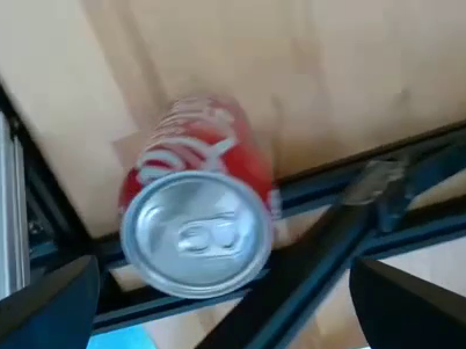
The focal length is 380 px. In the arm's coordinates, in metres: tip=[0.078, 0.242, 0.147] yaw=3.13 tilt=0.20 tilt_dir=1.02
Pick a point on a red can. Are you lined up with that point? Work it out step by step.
Red can: at (197, 220)
Going straight down, the gripper lands at: (235, 213)
Offset right in the image ≈ -0.014 m
Offset up in the image ≈ -0.003 m
Image right, in the arm's axes = (cos(yaw), sin(yaw)) = (cos(3.13), sin(3.13)) = (-1.000, 0.012)
Image up, in the arm's axes = (-sin(yaw), cos(yaw)) = (-0.012, -1.000)
Move = offset right * image right + offset up * image up = -0.014 * (-1.000, 0.012) + (-0.003) * (-0.012, -1.000) = (0.014, 0.003) m
Target = tip + move = (0.078, 0.242) + (0.014, 0.003) = (0.092, 0.245) m
Distance to move = sqrt(0.014^2 + 0.003^2) = 0.014 m
Lined up (within 0.02 m)? 0.014 < 0.02, so yes
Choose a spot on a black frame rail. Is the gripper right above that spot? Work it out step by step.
Black frame rail: at (291, 289)
Going straight down, the gripper lands at: (235, 213)
Offset right in the image ≈ 0.026 m
Offset up in the image ≈ -0.038 m
Image right, in the arm's axes = (cos(yaw), sin(yaw)) = (cos(3.13), sin(3.13)) = (-1.000, 0.012)
Image up, in the arm's axes = (-sin(yaw), cos(yaw)) = (-0.012, -1.000)
Move = offset right * image right + offset up * image up = 0.026 * (-1.000, 0.012) + (-0.038) * (-0.012, -1.000) = (-0.026, 0.038) m
Target = tip + move = (0.078, 0.242) + (-0.026, 0.038) = (0.052, 0.280) m
Distance to move = sqrt((-0.026)^2 + 0.038^2) = 0.046 m
Lined up (within 0.02 m)? 0.046 >= 0.02, so no
